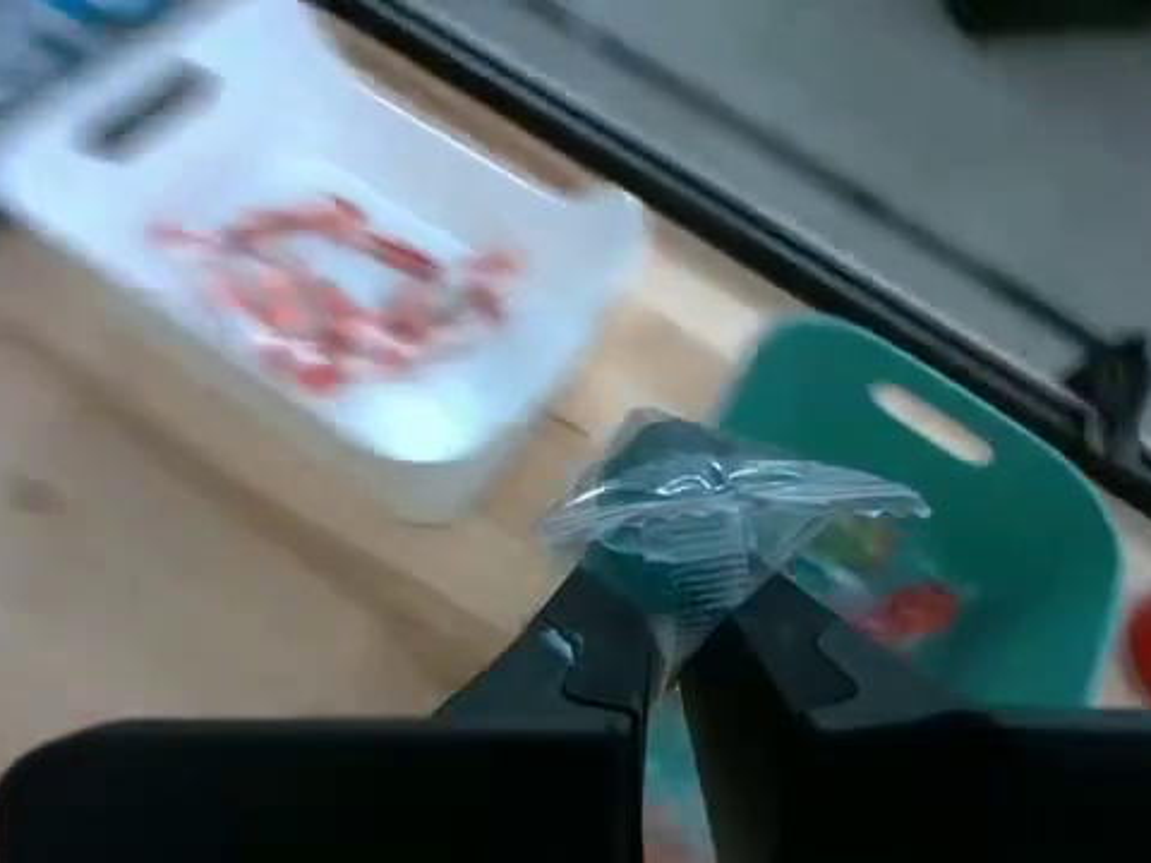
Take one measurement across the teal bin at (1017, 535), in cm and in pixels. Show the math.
Physical size ~ 15.0 cm
Opposite edges: (793, 319), (1095, 685)
Size in pixels = sqrt((1095 - 793)**2 + (685 - 319)**2) = 475 px
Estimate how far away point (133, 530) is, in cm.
28.7
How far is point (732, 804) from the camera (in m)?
0.076
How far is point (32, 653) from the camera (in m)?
0.263
